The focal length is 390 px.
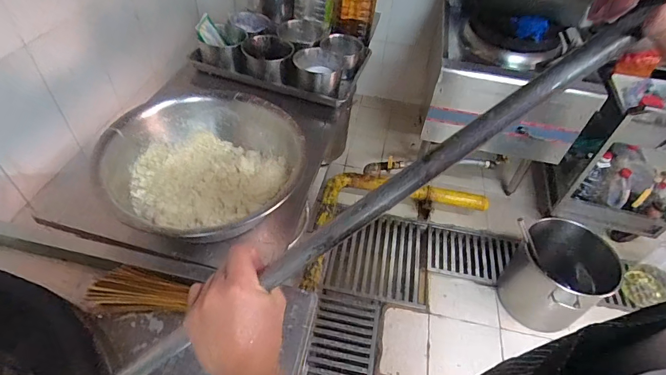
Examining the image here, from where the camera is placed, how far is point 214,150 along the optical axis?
112.4 centimetres

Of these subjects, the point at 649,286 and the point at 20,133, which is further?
the point at 649,286

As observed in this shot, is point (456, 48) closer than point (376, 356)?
No

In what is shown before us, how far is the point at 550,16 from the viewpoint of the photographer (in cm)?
165.6

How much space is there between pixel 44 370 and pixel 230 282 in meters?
0.569

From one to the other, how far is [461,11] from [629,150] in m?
1.223

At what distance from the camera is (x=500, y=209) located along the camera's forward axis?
2.251 m

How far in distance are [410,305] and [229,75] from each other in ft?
4.213

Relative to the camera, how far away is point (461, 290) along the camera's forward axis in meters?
1.881

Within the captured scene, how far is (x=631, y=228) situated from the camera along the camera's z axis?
2.119 m

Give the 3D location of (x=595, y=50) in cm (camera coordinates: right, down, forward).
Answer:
(22.2, -11.6, 32.6)

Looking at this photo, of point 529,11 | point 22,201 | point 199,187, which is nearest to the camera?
point 199,187

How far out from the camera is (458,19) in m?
1.870

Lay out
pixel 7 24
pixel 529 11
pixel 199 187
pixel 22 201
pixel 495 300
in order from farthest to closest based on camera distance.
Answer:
pixel 495 300, pixel 529 11, pixel 22 201, pixel 7 24, pixel 199 187

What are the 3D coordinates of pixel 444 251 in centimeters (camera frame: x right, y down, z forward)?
(61.8, 35.5, 212.7)

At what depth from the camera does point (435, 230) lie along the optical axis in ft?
7.135

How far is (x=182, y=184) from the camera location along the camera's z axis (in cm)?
94.7

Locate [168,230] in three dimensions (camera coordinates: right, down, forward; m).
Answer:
(-0.323, 0.085, 0.759)

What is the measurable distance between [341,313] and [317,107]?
36.58 inches

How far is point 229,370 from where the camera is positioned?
0.360 metres

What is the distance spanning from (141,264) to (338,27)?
134.4cm

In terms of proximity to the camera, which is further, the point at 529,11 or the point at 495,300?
the point at 495,300

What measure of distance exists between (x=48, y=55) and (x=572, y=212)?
2618 millimetres
